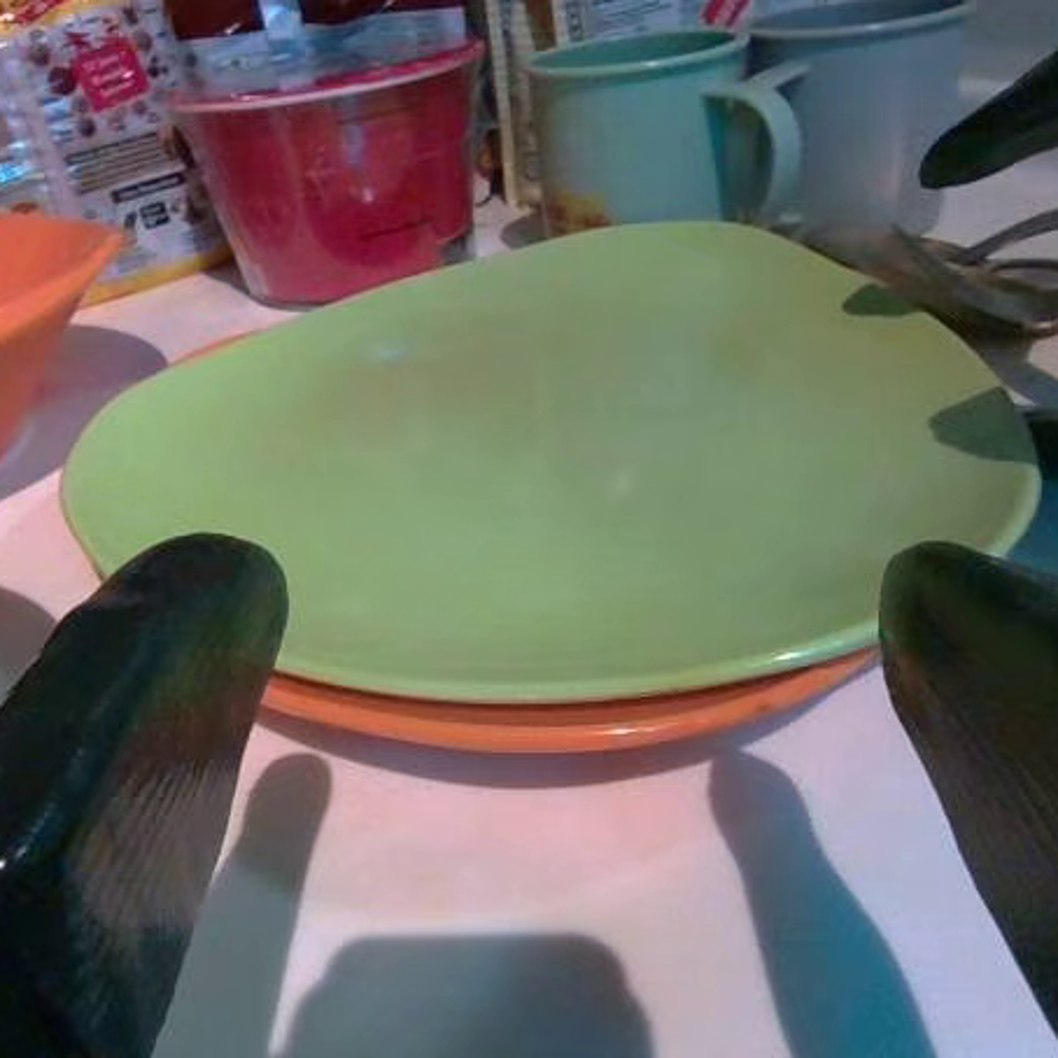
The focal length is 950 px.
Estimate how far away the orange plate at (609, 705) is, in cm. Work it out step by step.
Actual span: about 8.0 cm
Edge pixels: (302, 718), (809, 698)
Span in the image = sqrt((809 - 302)^2 + (718 - 698)^2) = 507 px
Distance = focal length * actual span / span in the image = 950 * 8.0 / 507 = 15.0 cm
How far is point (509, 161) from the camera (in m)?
0.460
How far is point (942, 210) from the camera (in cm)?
37.3
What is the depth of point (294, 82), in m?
0.426
